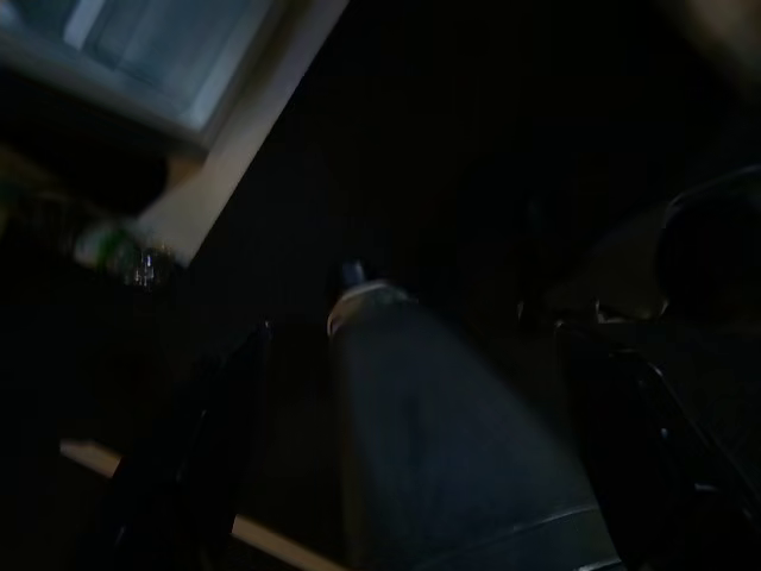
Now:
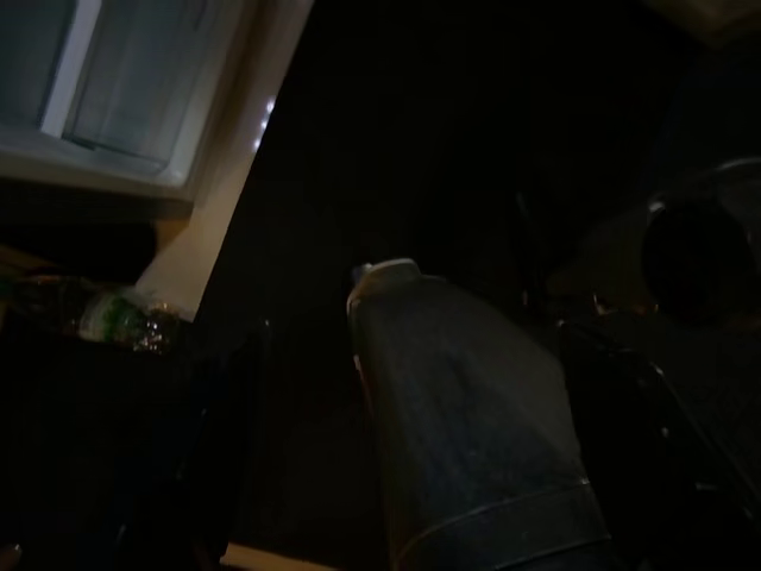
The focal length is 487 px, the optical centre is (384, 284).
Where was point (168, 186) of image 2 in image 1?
[187, 127]
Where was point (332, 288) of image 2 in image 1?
[328, 261]
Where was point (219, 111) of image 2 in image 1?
[251, 65]
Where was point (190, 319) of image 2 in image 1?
[185, 265]
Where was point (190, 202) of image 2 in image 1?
[206, 149]
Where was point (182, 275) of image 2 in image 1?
[185, 219]
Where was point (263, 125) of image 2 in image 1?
[290, 90]
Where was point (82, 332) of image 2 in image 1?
[77, 254]
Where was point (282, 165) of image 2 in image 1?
[303, 132]
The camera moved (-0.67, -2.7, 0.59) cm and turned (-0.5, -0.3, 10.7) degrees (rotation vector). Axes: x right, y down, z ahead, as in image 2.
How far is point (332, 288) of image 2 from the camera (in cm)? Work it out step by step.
Same point in image 1: (328, 261)
Lens distortion: small
Without the rotation = (328, 261) rotated by (0.5, 0.3, -10.7) degrees = (327, 267)
Parallax in y = 267 - 288 = -21 px
Pixels from centre = 267 - 284 = -17 px
Depth = (focal length * move down - pixels from centre * move ahead) / parallax = (487 * (-2.7) - (-17) * 0.59) / (-21) = (-1314.9 - (-10.03)) / (-21) = -1304.87 / (-21) = 62.1 cm
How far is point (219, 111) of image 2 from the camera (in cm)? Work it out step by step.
Same point in image 1: (251, 65)
Lens distortion: small
Without the rotation = (251, 65) rotated by (0.5, 0.3, -10.7) degrees = (214, 89)
Parallax in y = 89 - 111 = -22 px
Pixels from centre = 89 - 284 = -195 px
Depth = (focal length * move down - pixels from centre * move ahead) / parallax = (487 * (-2.7) - (-195) * 0.59) / (-22) = (-1314.9 - (-115.05)) / (-22) = -1199.85 / (-22) = 54.5 cm
